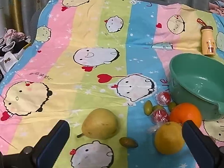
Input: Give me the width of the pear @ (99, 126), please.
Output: Approximately 5.8 centimetres.
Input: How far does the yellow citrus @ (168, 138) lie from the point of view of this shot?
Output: Approximately 18.9 centimetres.
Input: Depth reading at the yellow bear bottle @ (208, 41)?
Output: Approximately 50.9 centimetres.
